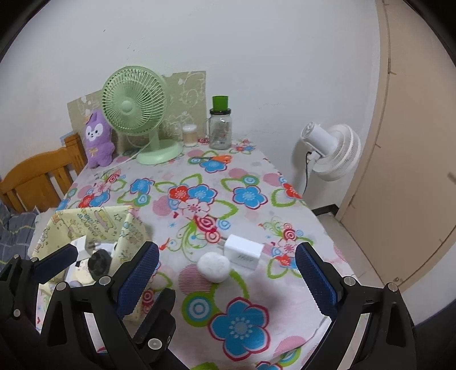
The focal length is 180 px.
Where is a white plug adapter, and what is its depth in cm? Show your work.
Position in the image: (242, 251)
Opposite edges: (223, 247), (259, 258)
Apparent size = √((259 - 223)² + (258 - 247)²) = 38 px
Actual size ≈ 5.6 cm
Distance = focal length · actual size / apparent size = 180 · 5.6 / 38 = 26.5 cm
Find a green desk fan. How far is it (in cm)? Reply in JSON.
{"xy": [133, 102], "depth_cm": 36.6}
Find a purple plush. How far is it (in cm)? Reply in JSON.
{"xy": [98, 139], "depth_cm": 48.9}
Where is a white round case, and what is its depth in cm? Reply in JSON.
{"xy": [214, 266], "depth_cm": 24.9}
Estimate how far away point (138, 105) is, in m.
0.376
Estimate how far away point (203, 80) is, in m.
0.555
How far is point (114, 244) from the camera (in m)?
0.268
